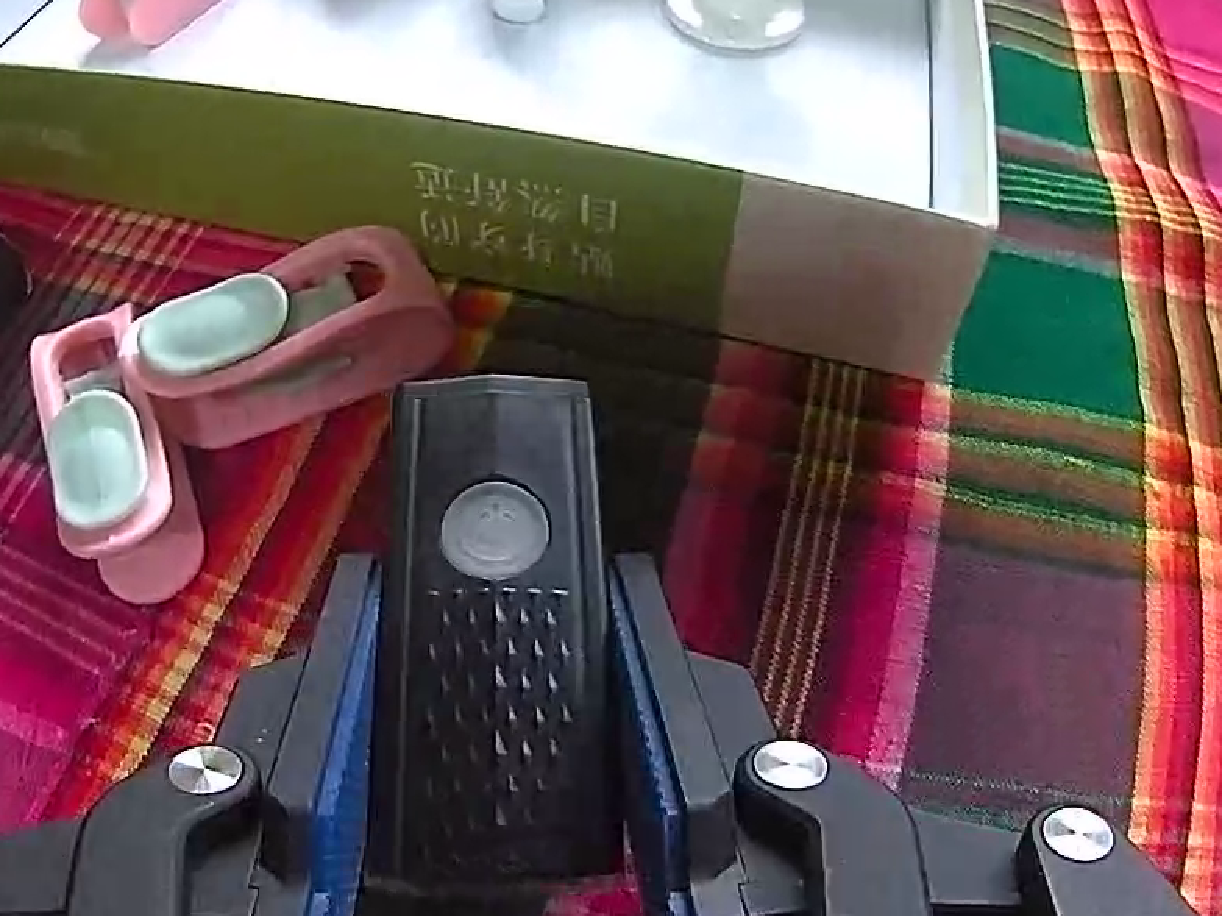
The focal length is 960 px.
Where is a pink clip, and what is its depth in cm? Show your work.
Position in the image: (398, 330)
Edge pixels: (156, 403), (430, 279)
Apparent size = √((430 - 156)² + (403 - 279)²) = 301 px
Physical size ≈ 4.5 cm
Depth = focal length × physical size / apparent size = 960 × 4.5 / 301 = 14.4 cm
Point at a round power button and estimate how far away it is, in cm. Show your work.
Position in the image: (493, 526)
Edge pixels: (456, 568), (531, 493)
Apparent size = √((531 - 456)² + (568 - 493)²) = 106 px
Physical size ≈ 1.3 cm
Depth = focal length × physical size / apparent size = 960 × 1.3 / 106 = 11.8 cm
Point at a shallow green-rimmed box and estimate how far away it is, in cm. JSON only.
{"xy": [806, 195], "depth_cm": 12.6}
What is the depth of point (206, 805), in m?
0.073
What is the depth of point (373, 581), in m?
0.112
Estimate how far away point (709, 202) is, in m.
0.133
